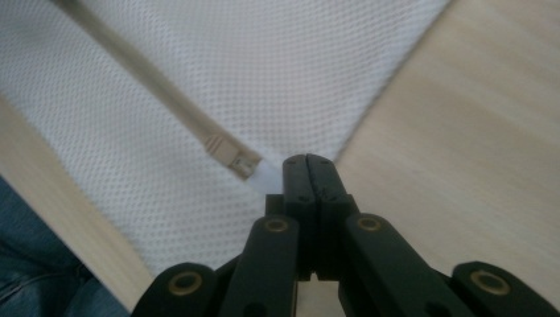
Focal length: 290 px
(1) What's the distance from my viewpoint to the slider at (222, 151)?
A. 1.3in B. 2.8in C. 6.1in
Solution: C. 6.1in
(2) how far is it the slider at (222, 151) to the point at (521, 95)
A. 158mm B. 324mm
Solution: A. 158mm
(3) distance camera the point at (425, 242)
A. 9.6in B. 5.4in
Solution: B. 5.4in
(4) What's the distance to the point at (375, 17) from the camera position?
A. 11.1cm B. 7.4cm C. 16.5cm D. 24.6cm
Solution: C. 16.5cm
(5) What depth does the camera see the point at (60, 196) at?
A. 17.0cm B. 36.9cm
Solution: A. 17.0cm
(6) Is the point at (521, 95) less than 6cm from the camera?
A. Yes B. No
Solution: B. No
